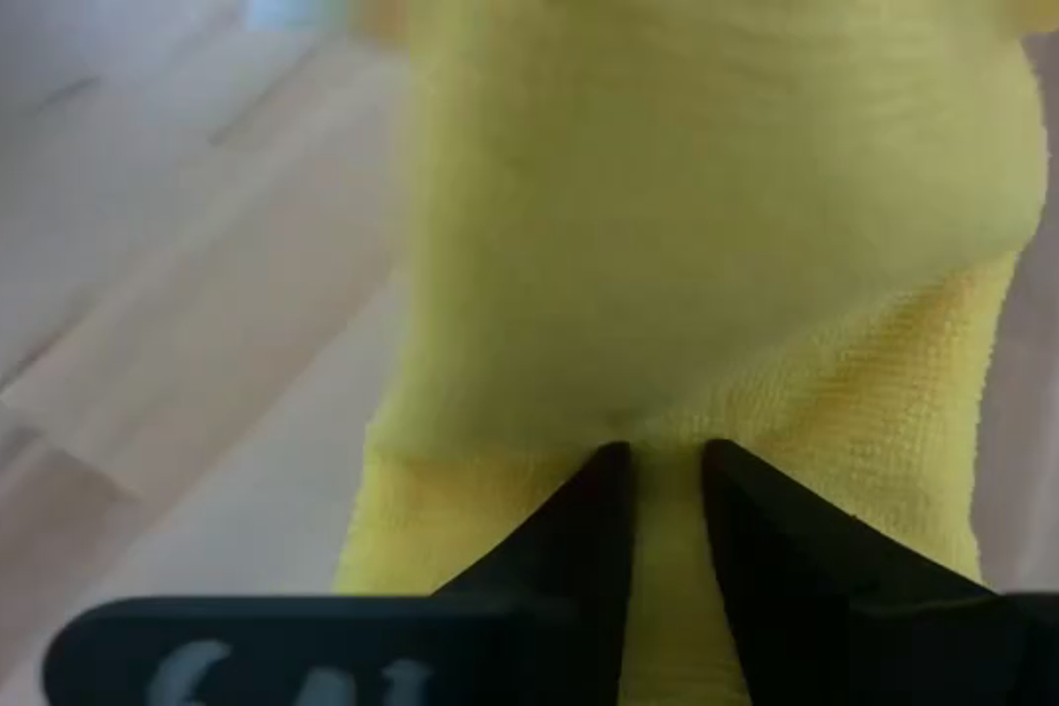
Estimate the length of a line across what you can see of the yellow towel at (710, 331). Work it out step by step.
Physical span ~ 11.2 cm
Opposite edges: (410, 291), (986, 368)
Apparent span = sqrt((986 - 410)**2 + (368 - 291)**2) = 581 px
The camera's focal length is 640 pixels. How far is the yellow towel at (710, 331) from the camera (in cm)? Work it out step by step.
Depth = focal length * physical span / apparent span = 640 * 11.2 / 581 = 12.3 cm
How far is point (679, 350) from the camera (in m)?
0.115
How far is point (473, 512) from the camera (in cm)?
10.6
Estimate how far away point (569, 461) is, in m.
0.111
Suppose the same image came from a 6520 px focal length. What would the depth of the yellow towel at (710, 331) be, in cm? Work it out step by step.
Depth = focal length * physical span / apparent span = 6520 * 11.2 / 581 = 125.7 cm
